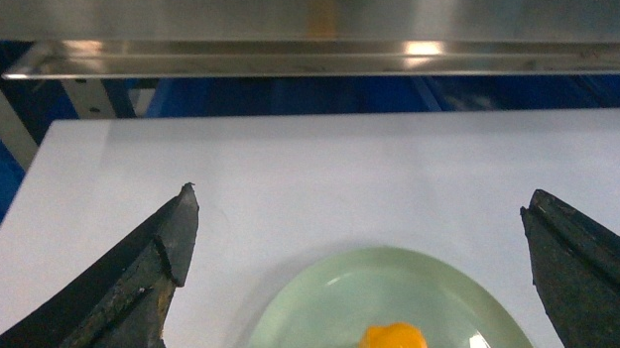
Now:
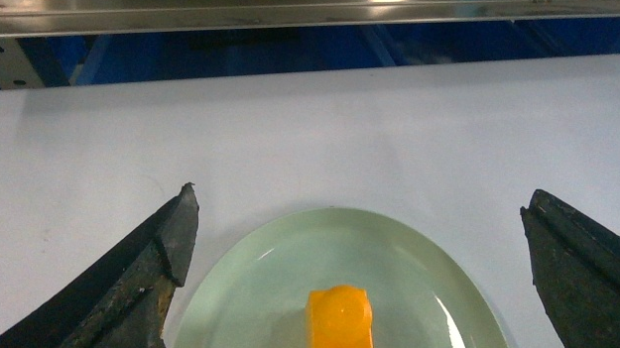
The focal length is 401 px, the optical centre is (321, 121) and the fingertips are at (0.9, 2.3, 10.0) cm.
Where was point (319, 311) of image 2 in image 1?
[377, 346]
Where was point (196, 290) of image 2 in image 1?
[258, 320]
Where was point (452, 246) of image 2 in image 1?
[498, 289]
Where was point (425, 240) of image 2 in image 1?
[472, 283]
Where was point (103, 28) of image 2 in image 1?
[167, 71]
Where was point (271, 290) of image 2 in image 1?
[327, 323]
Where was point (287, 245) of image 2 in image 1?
[341, 281]
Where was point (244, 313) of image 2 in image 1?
[302, 344]
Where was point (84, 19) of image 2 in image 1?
[149, 63]
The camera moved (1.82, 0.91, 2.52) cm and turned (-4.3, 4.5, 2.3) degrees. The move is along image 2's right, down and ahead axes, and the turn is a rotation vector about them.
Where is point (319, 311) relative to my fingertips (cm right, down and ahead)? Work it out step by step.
Same point in image 1: (377, 346)
Lens distortion: small
With the camera's turn undone = (377, 346) rotated by (4.3, -4.5, -2.3) degrees = (352, 305)
Disparity in x = 352 − 319 = 33 px
Pixels from centre = 352 − 321 = 31 px
Depth = (focal length × move right − pixels from centre × move ahead) / disparity = (401 × 1.82 − 31 × 2.52) / 33 = (729.82 − 78.12) / 33 = 651.7 / 33 = 19.7 cm
Right of the camera = (x − centre x) × depth / focal length = (319 − 321) × 19.7 / 401 = -0.1 cm
Down from the camera = (y − centre y) × depth / focal length = (311 − 121) × 19.7 / 401 = 9.3 cm
Offset = (right, down, depth) − fingertips = (-0.1, 9.3, 19.7) − (0.9, 2.3, 10.0) = (-1.0, 7.0, 9.7) cm
Between the fingers? no
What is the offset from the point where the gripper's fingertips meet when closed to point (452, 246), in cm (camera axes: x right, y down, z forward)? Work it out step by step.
Same point in image 1: (498, 289)
Lens distortion: small, but the parallax is too slight for a reliable depth
Depth by eye ≈ 28.1 cm
Right of the camera = (x − centre x) × depth / focal length = (452 − 321) × 28.1 / 401 = 9.2 cm
Down from the camera = (y − centre y) × depth / focal length = (246 − 121) × 28.1 / 401 = 8.8 cm
Offset = (right, down, depth) − fingertips = (9.2, 8.8, 28.1) − (0.9, 2.3, 10.0) = (8.3, 6.5, 18.1) cm
Between the fingers? no
